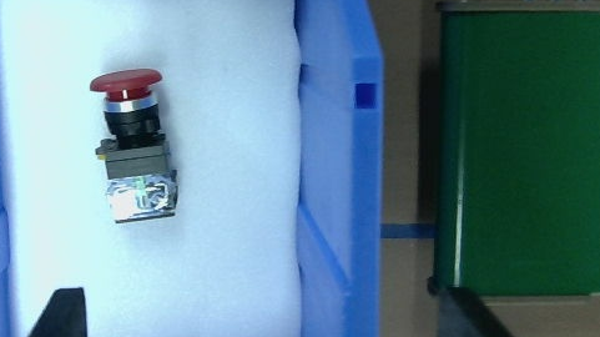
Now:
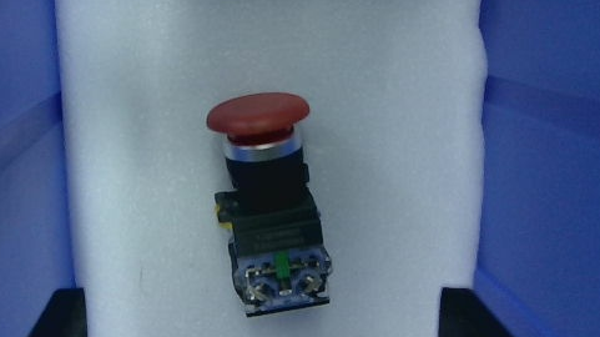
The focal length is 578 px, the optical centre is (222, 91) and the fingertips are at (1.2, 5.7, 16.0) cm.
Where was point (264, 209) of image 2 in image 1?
[128, 147]
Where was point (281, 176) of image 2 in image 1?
[140, 124]
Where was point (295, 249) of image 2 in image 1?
[149, 175]
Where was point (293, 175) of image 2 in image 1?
[150, 124]
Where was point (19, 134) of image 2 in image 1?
out of view
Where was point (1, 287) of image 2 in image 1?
out of view
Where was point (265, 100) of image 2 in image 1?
[133, 72]
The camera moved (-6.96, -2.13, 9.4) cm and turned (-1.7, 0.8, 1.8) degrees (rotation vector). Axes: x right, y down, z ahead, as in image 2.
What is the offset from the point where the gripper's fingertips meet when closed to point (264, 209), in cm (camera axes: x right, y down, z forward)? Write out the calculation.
Match in image 1: (128, 147)
Lens distortion: small
Corrected for the turn = (128, 147) rotated by (1.7, -0.8, -1.8) degrees = (121, 133)
Disparity in x = 121 - 264 = -143 px
Pixels from centre = 121 - 222 = -101 px
Depth = (focal length * move right - pixels from centre * move ahead) / disparity = (578 * (-6.96) - (-101) * 9.4) / (-143) = (-4022.88 - (-949.4)) / (-143) = -3073.48 / (-143) = 21.5 cm
Right of the camera = (x - centre x) * depth / focal length = (264 - 222) * 21.5 / 578 = 1.6 cm
Down from the camera = (y - centre y) * depth / focal length = (209 - 91) * 21.5 / 578 = 4.4 cm
From the fingertips = (right, down, depth) - fingertips = (1.6, 4.4, 21.5) - (1.2, 5.7, 16.0) = (0.4, -1.3, 5.5) cm
Would the fingertips close on that exact spot? no
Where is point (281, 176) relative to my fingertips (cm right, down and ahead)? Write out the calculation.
Match in image 1: (140, 124)
Lens distortion: small
Corrected for the turn = (140, 124) rotated by (1.7, -0.8, -1.8) degrees = (133, 110)
Disparity in x = 133 - 281 = -148 px
Pixels from centre = 133 - 222 = -89 px
Depth = (focal length * move right - pixels from centre * move ahead) / disparity = (578 * (-6.96) - (-89) * 9.4) / (-148) = (-4022.88 - (-836.6)) / (-148) = -3186.28 / (-148) = 21.5 cm
Right of the camera = (x - centre x) * depth / focal length = (281 - 222) * 21.5 / 578 = 2.2 cm
Down from the camera = (y - centre y) * depth / focal length = (176 - 91) * 21.5 / 578 = 3.2 cm
From the fingertips = (right, down, depth) - fingertips = (2.2, 3.2, 21.5) - (1.2, 5.7, 16.0) = (1.0, -2.5, 5.5) cm
Would the fingertips close on that exact spot? no
